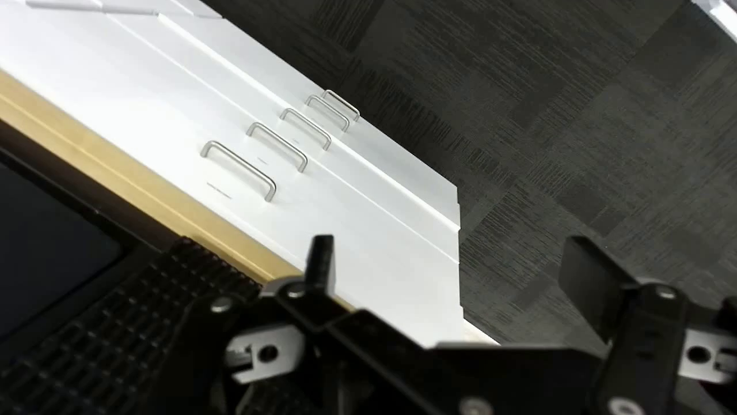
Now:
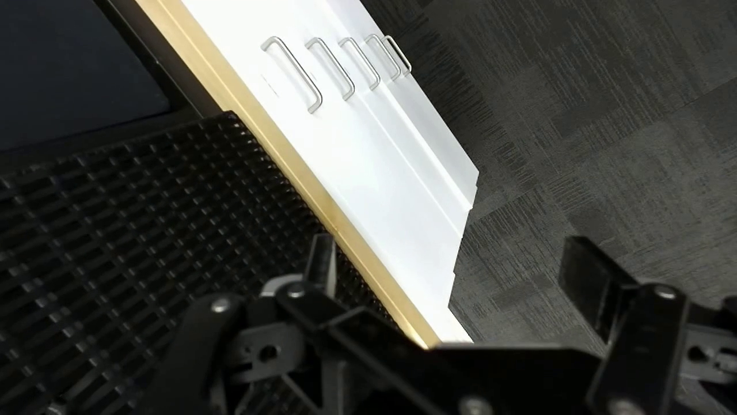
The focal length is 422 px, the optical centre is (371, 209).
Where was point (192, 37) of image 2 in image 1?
[126, 174]
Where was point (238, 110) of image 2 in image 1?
[193, 231]
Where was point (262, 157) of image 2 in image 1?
[228, 270]
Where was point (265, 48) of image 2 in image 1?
[204, 154]
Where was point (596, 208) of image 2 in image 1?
[580, 184]
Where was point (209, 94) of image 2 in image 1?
[160, 223]
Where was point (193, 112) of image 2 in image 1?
[146, 249]
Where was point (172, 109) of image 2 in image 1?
[124, 252]
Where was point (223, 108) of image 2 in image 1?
[178, 232]
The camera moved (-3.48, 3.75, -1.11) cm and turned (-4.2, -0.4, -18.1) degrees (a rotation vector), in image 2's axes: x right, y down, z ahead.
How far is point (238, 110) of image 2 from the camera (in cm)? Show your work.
Match in image 1: (193, 231)
Lens distortion: small
With the camera's turn undone = (193, 231) rotated by (4.2, 0.4, 18.1) degrees = (203, 145)
Disparity in x = 203 - 238 = -35 px
Pixels from centre = 203 - 371 = -168 px
Depth = (focal length * move right - pixels from centre * move ahead) / disparity = (422 * (-3.48) - (-168) * (-1.11)) / (-35) = (-1468.56 - 186.48) / (-35) = -1655.04 / (-35) = 47.3 cm
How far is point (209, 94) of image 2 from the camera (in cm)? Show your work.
Match in image 1: (160, 223)
Lens distortion: small
With the camera's turn undone = (160, 223) rotated by (4.2, 0.4, 18.1) degrees = (173, 127)
Disparity in x = 173 - 209 = -36 px
Pixels from centre = 173 - 371 = -198 px
Depth = (focal length * move right - pixels from centre * move ahead) / disparity = (422 * (-3.48) - (-198) * (-1.11)) / (-36) = (-1468.56 - 219.78) / (-36) = -1688.34 / (-36) = 46.9 cm
